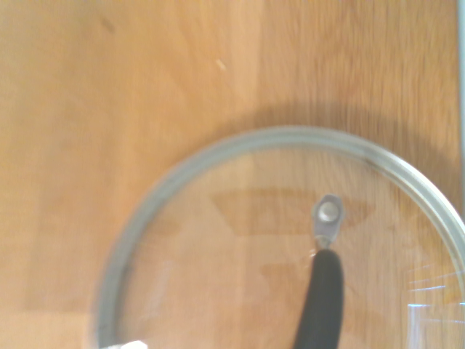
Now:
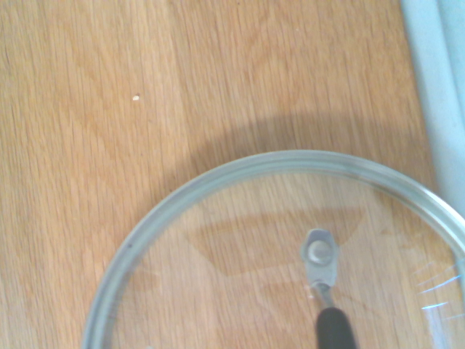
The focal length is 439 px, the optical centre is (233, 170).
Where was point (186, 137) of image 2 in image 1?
[254, 104]
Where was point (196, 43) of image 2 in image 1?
[279, 30]
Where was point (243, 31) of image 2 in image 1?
[320, 27]
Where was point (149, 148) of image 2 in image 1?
[222, 107]
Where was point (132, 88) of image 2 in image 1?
[219, 57]
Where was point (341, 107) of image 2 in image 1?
[391, 105]
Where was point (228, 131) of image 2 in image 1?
[291, 106]
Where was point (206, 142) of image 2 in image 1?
[270, 110]
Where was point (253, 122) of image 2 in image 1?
[314, 102]
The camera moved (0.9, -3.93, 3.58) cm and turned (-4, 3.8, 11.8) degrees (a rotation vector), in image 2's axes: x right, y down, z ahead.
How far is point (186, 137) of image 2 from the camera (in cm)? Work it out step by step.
Match in image 1: (254, 104)
Lens distortion: small
With the camera's turn undone = (254, 104) rotated by (4, -3.8, -11.8) degrees = (208, 73)
Disparity in y = 73 − 137 = -64 px
Pixels from centre = 73 − 170 = -97 px
Depth = (focal length × move down − pixels from centre × move ahead) ÷ disparity = (439 × (-3.93) − (-97) × 3.58) ÷ (-64) = (-1725.27 − (-347.26)) ÷ (-64) = -1378.01 ÷ (-64) = 21.5 cm
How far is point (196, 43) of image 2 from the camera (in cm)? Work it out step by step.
Match in image 1: (279, 30)
Lens distortion: small
With the camera's turn undone = (279, 30) rotated by (4, -3.8, -11.8) degrees = (217, -8)
Disparity in y = -8 − 43 = -51 px
Pixels from centre = -8 − 170 = -178 px
Depth = (focal length × move down − pixels from centre × move ahead) ÷ disparity = (439 × (-3.93) − (-178) × 3.58) ÷ (-51) = (-1725.27 − (-637.24)) ÷ (-51) = -1088.03 ÷ (-51) = 21.3 cm
